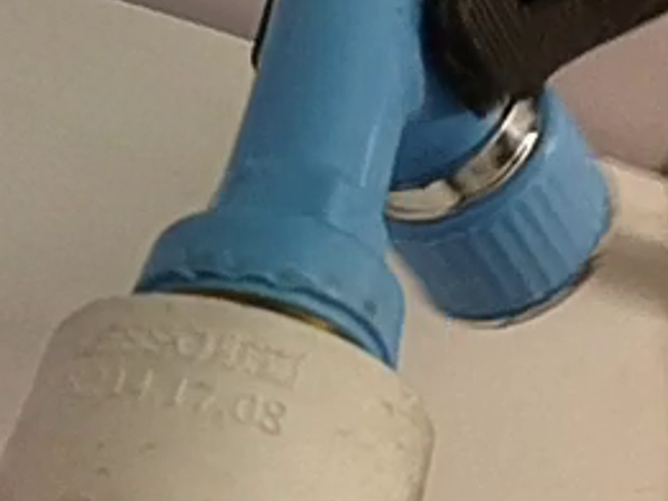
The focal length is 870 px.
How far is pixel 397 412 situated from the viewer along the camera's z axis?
0.264 feet

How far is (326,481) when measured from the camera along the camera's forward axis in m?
0.07

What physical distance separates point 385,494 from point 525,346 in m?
0.49

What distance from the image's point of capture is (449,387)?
1.681 feet

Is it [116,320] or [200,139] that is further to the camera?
[200,139]

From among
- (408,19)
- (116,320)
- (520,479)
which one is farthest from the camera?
(520,479)

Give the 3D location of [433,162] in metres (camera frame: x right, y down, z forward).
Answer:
(0.014, -0.012, 0.124)

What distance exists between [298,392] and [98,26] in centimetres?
76.1

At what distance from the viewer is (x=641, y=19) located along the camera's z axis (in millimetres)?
147

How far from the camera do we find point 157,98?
690 mm

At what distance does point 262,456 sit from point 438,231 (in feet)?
0.22

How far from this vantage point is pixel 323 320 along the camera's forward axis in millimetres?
82

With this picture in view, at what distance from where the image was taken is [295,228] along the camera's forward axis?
0.281 feet

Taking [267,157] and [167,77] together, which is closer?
[267,157]

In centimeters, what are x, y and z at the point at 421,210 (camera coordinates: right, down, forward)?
(1.3, -0.6, 12.8)

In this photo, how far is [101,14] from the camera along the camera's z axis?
78.7cm

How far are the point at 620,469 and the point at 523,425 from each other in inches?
2.52

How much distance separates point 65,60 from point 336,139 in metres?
0.68

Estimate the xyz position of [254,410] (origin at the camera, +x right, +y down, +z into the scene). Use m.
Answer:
(-0.006, 0.013, 0.071)

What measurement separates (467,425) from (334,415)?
0.43 metres

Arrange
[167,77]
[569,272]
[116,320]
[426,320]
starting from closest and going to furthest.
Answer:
[116,320], [569,272], [426,320], [167,77]

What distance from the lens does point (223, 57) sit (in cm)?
76.6
